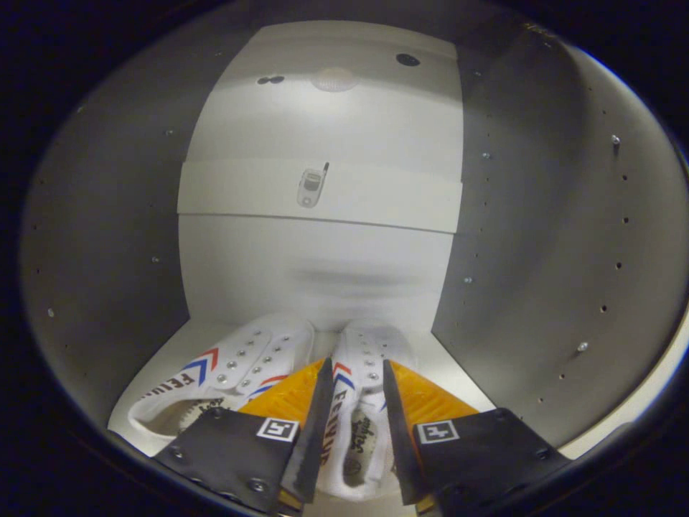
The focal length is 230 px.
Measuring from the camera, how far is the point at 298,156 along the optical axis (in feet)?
0.741

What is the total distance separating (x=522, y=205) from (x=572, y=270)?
0.079 m

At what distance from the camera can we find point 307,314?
0.875 ft

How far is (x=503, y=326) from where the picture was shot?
15.7cm

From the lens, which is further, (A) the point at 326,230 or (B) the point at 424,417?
(A) the point at 326,230

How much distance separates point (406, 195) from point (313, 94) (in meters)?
0.182

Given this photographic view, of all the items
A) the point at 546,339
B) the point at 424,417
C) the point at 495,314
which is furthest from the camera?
the point at 495,314

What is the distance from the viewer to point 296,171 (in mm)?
228

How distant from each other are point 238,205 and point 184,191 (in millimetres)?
79

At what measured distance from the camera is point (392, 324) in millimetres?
279

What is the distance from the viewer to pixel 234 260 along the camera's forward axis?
9.62 inches

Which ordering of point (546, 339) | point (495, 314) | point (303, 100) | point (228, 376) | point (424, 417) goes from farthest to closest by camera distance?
point (303, 100) > point (495, 314) > point (228, 376) > point (546, 339) > point (424, 417)

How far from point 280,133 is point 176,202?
148 millimetres

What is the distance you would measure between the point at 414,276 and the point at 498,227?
119 millimetres

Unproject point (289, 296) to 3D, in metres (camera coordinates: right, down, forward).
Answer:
(-0.063, 0.048, 0.259)

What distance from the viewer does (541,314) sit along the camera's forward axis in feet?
0.388

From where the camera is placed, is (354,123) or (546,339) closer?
(546,339)

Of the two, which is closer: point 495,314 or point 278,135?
point 495,314

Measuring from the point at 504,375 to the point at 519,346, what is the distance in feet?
0.114

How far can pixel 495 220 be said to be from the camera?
18.3 cm

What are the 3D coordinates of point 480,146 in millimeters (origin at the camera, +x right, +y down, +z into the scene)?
(145, -146, 200)

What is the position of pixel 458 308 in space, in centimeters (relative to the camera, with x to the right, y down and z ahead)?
(12.5, 6.3, 23.4)

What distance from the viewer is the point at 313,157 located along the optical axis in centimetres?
22.8
